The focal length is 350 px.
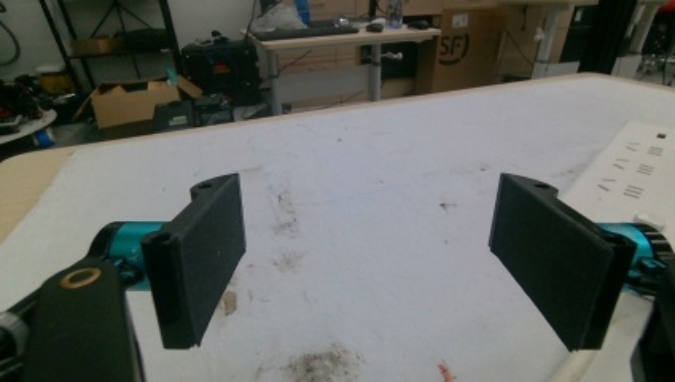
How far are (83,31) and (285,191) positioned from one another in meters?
3.176

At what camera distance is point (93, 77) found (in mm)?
2599

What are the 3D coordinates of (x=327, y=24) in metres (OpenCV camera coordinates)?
(-0.050, -0.769, 1.593)

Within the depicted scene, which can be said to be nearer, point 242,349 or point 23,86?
point 242,349

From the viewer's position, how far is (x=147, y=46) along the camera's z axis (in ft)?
8.262

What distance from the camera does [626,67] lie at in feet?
7.203

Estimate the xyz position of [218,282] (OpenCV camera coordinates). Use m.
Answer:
(-0.028, 0.022, 0.082)

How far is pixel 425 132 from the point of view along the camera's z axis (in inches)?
15.27

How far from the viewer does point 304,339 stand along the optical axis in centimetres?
16.7

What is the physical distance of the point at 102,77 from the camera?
8.578 ft

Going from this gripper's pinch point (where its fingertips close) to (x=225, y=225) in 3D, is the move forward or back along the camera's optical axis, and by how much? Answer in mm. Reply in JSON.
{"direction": "back", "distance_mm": 27}

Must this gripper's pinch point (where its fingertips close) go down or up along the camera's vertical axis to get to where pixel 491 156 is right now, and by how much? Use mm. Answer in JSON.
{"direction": "up", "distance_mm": 41}

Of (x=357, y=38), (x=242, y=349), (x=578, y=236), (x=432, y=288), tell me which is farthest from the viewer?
(x=357, y=38)

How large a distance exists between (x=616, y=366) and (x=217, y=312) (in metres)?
0.189

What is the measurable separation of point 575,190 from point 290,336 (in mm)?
196

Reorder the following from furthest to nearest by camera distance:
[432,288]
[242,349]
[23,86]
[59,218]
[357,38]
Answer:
[23,86]
[357,38]
[59,218]
[432,288]
[242,349]

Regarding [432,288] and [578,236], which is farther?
[432,288]

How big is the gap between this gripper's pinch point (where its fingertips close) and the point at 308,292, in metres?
0.097

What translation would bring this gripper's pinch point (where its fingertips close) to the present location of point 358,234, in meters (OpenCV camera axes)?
(0.005, 0.022, 0.122)

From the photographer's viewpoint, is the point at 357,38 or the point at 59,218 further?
the point at 357,38

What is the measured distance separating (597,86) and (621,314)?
49.6 cm

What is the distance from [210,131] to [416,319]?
0.336 m

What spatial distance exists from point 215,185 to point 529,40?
288.8 centimetres

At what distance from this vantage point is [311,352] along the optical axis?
161 mm

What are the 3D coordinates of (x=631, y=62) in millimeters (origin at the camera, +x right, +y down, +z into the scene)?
(1868, -816, 2184)

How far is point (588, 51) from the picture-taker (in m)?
1.247

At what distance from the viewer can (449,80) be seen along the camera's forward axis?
97.83 inches
